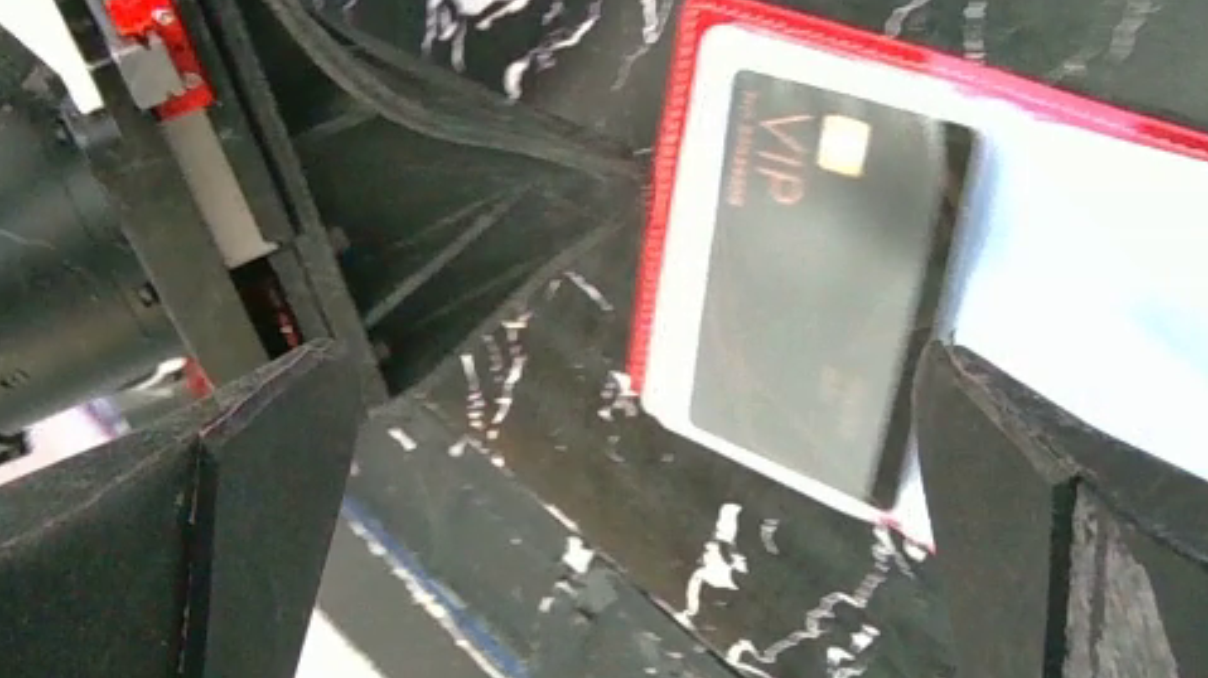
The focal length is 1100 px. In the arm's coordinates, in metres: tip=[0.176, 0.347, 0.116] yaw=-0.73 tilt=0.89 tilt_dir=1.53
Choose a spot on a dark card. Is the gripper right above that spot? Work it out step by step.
Dark card: pixel (818, 275)
Going straight down, the gripper lands at: (909, 248)
Offset right in the picture ≈ -0.020 m
Offset up in the picture ≈ -0.009 m
Picture right, in the arm's axes = (cos(yaw), sin(yaw)) = (cos(-0.73), sin(-0.73)) = (0.745, -0.667)
Picture up, in the arm's axes = (-sin(yaw), cos(yaw)) = (0.667, 0.745)
Move = offset right × picture right + offset up × picture up = -0.020 × (0.745, -0.667) + (-0.009) × (0.667, 0.745) = (-0.021, 0.007) m
Goal = tip + move = (0.176, 0.347) + (-0.021, 0.007) = (0.155, 0.354) m
Length of the move = √((-0.021)² + 0.007²) = 0.022 m
Lined up (within 0.02 m)? 0.022 ≥ 0.02, so no
